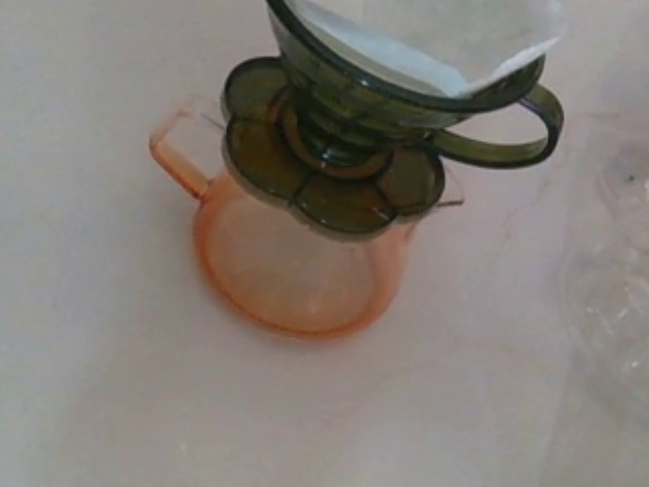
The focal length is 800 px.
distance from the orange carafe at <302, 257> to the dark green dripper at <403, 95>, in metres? 0.154 meters.
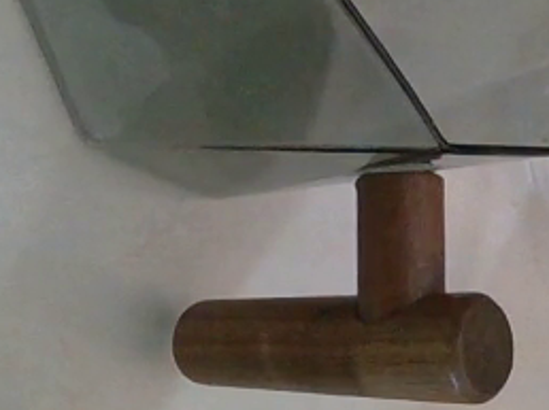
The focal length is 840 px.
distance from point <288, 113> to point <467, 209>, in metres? 0.149 meters.
